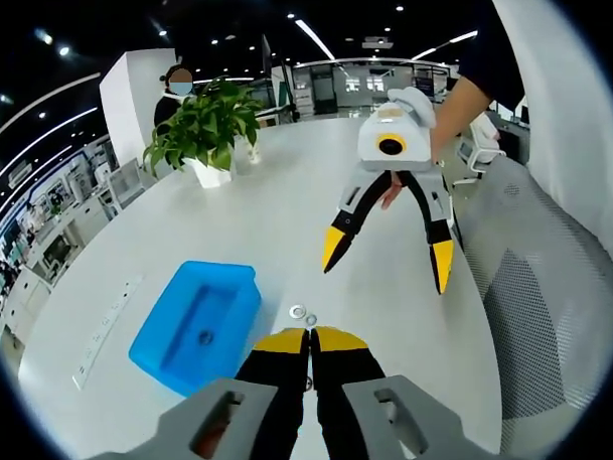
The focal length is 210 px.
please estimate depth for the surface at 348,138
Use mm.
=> Close to 907 mm.
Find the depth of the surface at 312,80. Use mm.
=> Depth: 4709 mm.
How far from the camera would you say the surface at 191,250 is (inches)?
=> It's 14.9 in away.
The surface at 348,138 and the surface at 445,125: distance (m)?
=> My estimate is 0.745 m.
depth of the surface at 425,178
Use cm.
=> Depth: 19.1 cm.
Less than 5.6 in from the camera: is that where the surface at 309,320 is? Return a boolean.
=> false
